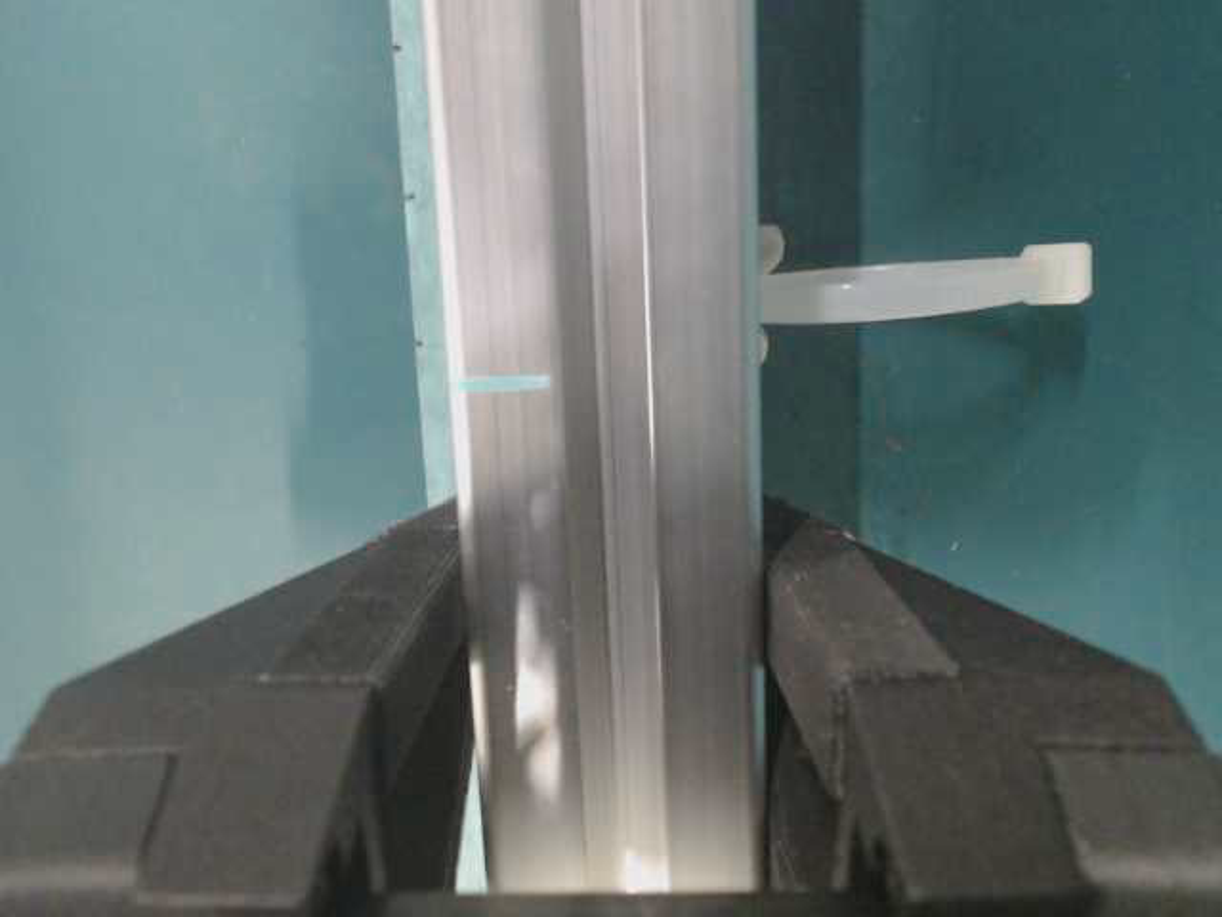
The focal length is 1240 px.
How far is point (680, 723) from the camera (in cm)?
11.9
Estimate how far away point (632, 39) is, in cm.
11.0
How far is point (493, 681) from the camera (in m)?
0.120
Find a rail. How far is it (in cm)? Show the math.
Pixel: (590, 232)
Endpoints: (454, 452), (756, 439)
Size in pixels = sqrt((756 - 454)**2 + (452 - 439)**2) = 302 px
Actual size ~ 2.8 cm
Distance from the camera = focal length * actual size / size in pixels = 1240 * 2.8 / 302 = 11.5 cm
